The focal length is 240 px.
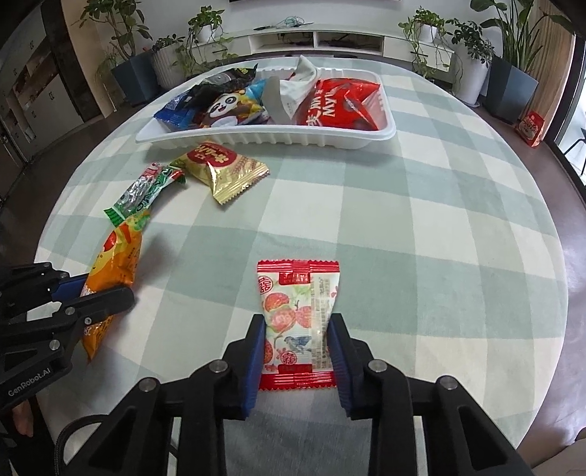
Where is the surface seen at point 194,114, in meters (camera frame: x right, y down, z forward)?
(-0.115, -0.149, 0.242)

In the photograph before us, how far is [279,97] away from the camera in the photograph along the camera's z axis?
7.27 inches

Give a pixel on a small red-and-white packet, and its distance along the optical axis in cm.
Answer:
[297,322], 11.8 cm

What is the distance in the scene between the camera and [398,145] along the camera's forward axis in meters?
0.210

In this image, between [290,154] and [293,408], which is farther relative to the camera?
[290,154]

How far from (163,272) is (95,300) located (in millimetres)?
58

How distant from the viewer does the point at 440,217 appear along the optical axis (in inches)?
6.26

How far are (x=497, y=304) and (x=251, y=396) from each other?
164mm

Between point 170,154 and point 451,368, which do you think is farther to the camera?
point 170,154

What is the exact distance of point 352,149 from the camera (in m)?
0.206

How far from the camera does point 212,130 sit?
196 mm

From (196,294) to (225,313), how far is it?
25 millimetres

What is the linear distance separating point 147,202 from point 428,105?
0.367 meters

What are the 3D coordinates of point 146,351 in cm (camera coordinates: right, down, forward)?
(-10.0, 7.3, 12.6)

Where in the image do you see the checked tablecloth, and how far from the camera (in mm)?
(413, 231), 154 mm

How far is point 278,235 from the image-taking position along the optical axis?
0.160 metres

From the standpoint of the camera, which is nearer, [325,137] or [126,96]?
[325,137]

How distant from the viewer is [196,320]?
0.137 meters

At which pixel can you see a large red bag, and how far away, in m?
(343, 104), 0.194 m

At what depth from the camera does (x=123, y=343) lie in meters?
0.130
